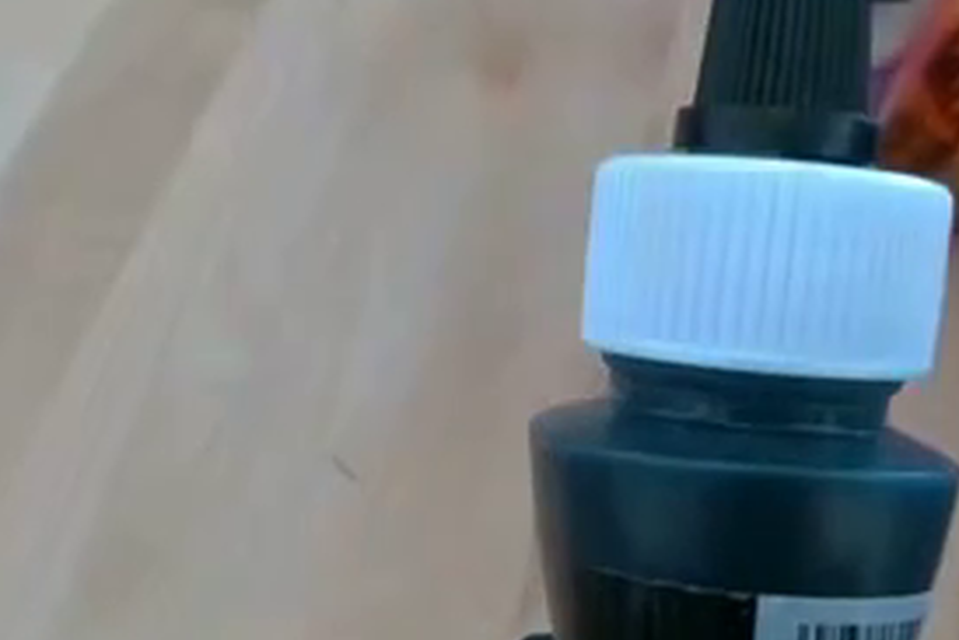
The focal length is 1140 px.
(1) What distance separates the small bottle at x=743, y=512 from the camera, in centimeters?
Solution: Around 7.4 cm.
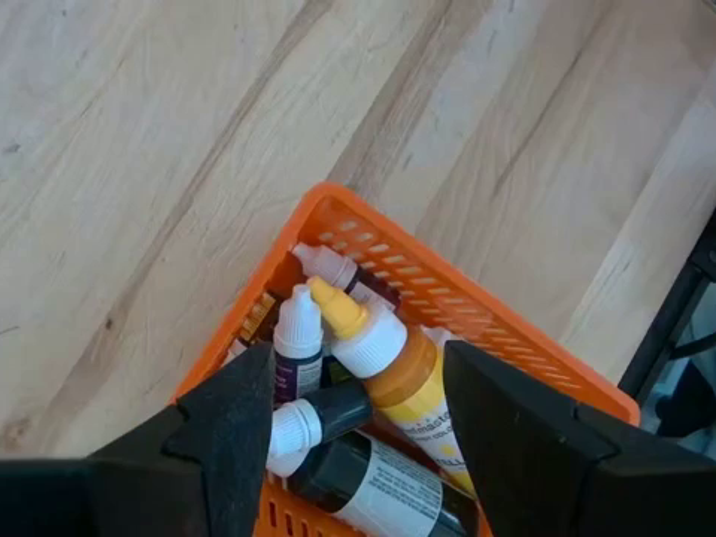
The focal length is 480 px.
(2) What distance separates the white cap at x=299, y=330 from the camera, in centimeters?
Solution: Around 16.9 cm.
